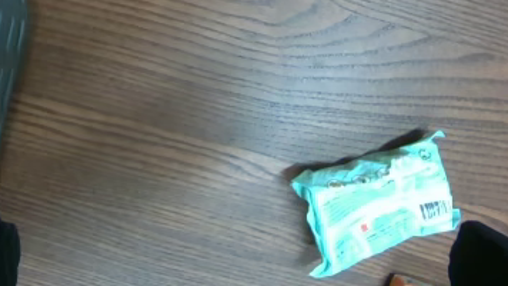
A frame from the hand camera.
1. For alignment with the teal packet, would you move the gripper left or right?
right
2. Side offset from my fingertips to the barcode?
right by 15.1 centimetres
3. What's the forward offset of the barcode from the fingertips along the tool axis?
19.4 centimetres
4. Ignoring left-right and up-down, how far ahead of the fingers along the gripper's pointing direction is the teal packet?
19.0 centimetres
